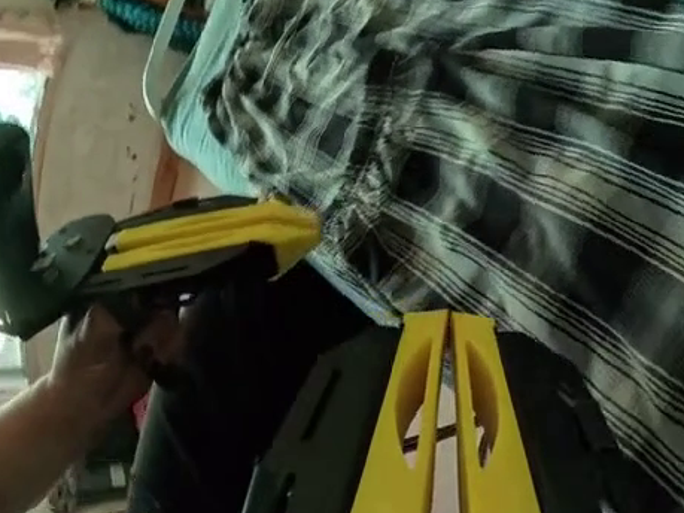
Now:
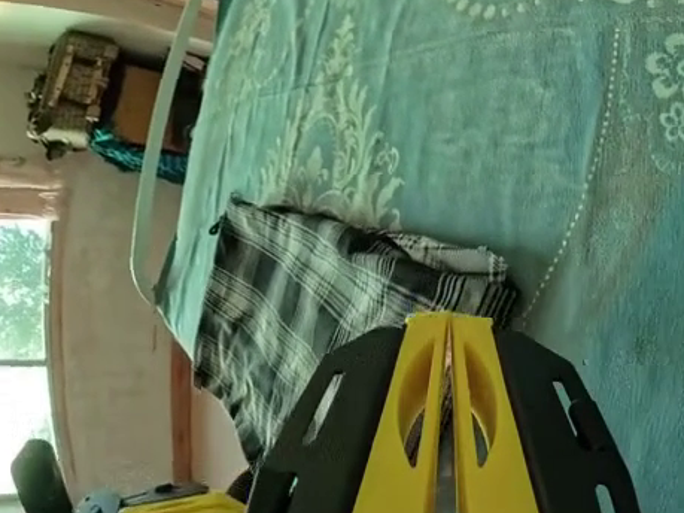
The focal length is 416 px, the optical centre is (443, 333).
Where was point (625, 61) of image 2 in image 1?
moved
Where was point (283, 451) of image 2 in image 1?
on the gripper
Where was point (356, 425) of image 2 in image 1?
on the gripper
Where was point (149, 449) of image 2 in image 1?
hidden
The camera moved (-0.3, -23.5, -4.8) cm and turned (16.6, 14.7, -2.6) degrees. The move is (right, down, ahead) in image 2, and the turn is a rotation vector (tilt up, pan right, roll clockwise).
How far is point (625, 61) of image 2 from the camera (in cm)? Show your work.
Same point in image 1: it moved, so can't triangulate
Estimated depth ≈ 17.7 cm
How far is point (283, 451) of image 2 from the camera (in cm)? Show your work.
Same point in image 1: it moves with the camera, so can't triangulate
Estimated depth ≈ 7.7 cm
